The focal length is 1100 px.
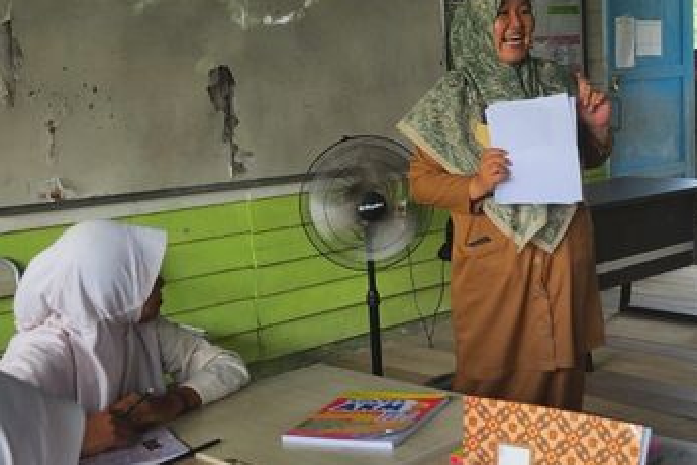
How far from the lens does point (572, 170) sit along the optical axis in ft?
9.43

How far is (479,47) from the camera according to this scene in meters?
3.12

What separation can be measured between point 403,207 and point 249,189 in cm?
129

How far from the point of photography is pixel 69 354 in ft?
8.05

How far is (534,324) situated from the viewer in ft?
9.98

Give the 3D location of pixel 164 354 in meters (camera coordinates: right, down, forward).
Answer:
(-0.44, 0.30, 2.67)

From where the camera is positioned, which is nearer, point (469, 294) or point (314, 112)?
point (469, 294)

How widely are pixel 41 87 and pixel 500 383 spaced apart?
2.12m

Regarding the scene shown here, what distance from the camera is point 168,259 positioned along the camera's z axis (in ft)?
15.2

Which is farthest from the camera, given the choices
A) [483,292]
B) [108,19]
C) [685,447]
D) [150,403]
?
[108,19]

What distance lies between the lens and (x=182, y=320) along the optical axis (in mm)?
4690

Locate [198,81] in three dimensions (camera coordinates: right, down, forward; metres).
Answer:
(-0.61, -0.62, 4.64)

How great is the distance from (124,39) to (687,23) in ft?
13.4

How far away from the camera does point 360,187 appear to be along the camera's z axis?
368cm

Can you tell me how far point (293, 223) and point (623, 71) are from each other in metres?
2.63

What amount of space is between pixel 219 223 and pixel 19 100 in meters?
1.02

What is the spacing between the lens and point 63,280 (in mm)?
2405

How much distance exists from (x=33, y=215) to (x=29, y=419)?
3166 mm

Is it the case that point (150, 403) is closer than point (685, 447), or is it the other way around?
point (685, 447)

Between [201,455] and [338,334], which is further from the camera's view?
[338,334]

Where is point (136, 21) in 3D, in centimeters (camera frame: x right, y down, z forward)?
(-82, -82, 443)

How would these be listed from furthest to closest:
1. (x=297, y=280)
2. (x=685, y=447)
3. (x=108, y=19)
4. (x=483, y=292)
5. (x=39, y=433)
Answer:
(x=297, y=280) → (x=108, y=19) → (x=483, y=292) → (x=685, y=447) → (x=39, y=433)

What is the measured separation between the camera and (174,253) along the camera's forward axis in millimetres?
4634
